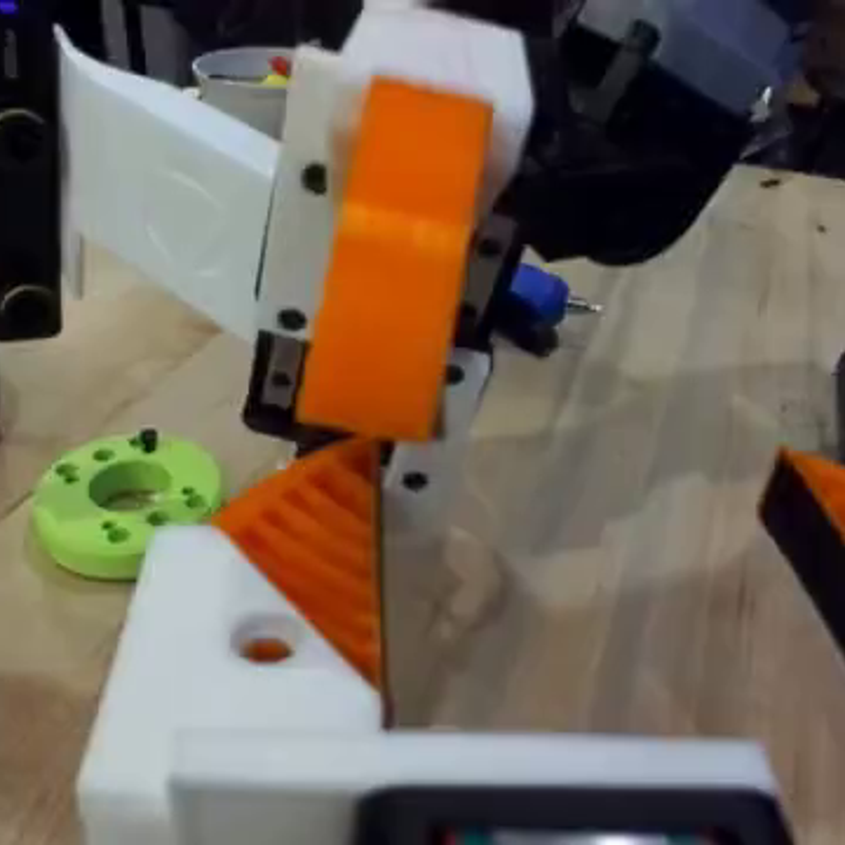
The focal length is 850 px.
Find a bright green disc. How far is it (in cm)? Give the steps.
Pixel: (127, 484)
Opposite edges: (51, 556), (189, 442)
Apparent size = √((189 − 51)² + (556 − 442)²) = 179 px
True size ≈ 8.6 cm
Depth = focal length × true size ÷ apparent size = 850 × 8.6 ÷ 179 = 40.8 cm
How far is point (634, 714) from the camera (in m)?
0.338
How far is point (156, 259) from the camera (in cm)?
26.6
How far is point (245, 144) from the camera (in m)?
0.241
